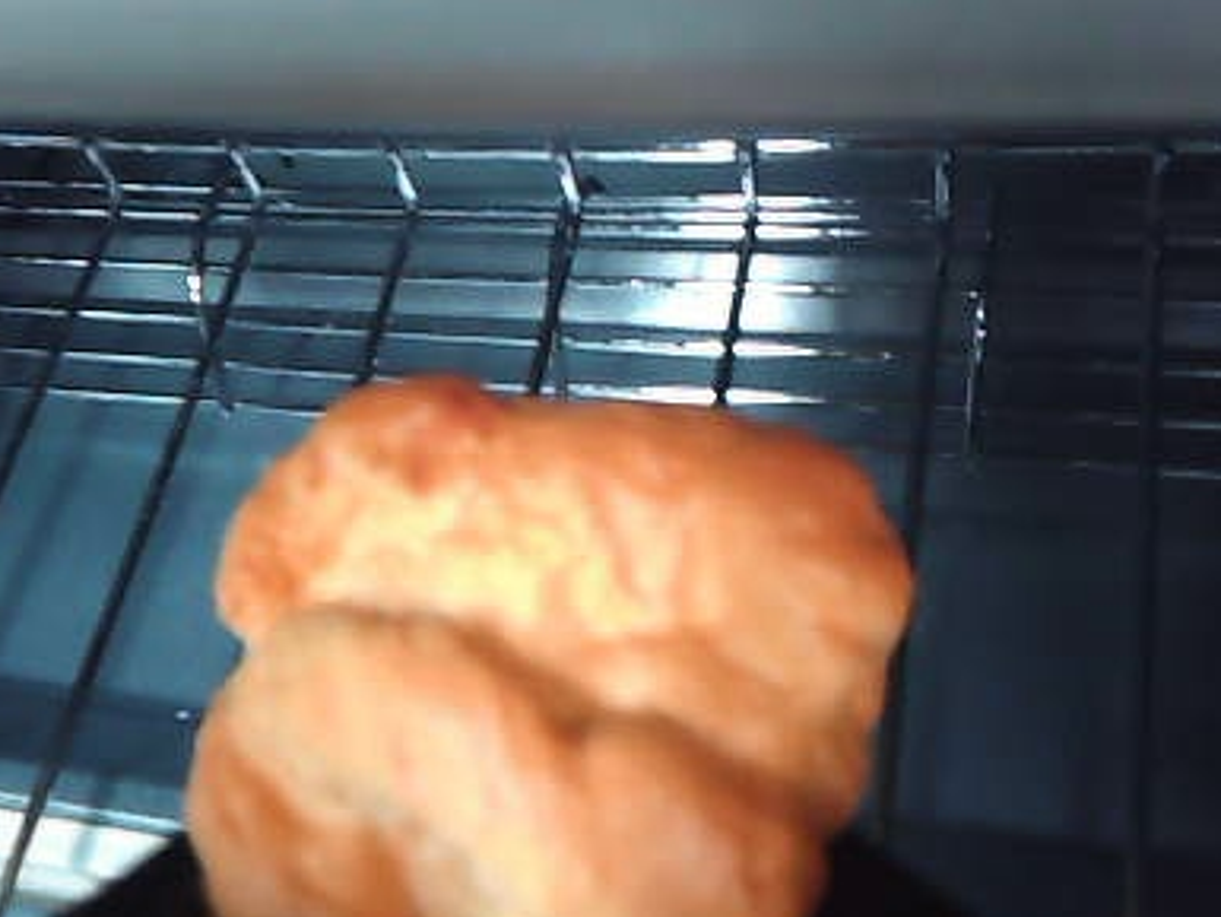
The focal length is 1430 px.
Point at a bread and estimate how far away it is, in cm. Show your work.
Position in the image: (531, 744)
Edges: (192, 791), (824, 878)
Apparent size = √((824 - 192)² + (878 - 791)²) = 638 px
Real size ≈ 4.3 cm
Distance = focal length · real size / apparent size = 1430 · 4.3 / 638 = 9.6 cm
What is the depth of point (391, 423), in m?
0.10
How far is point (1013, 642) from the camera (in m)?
0.21
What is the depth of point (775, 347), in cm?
24.1
